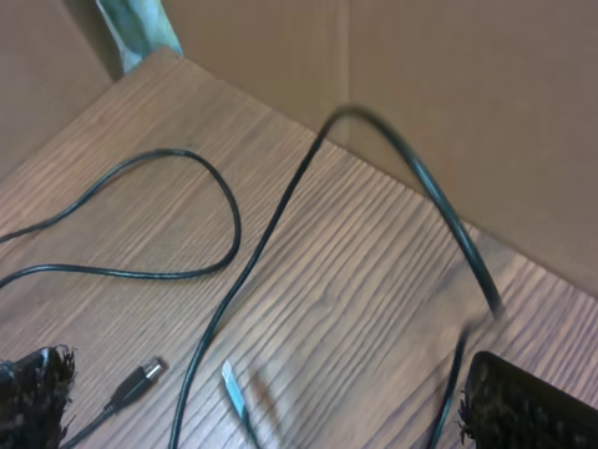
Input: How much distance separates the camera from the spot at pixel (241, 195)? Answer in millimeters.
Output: 347 mm
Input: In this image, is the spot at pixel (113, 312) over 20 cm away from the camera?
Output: yes
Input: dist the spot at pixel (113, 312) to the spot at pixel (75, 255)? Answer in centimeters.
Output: 6.8 cm
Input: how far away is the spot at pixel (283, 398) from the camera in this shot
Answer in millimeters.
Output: 276 mm
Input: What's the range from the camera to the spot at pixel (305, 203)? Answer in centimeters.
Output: 33.9 cm
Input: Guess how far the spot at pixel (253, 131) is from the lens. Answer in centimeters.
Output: 37.6 cm
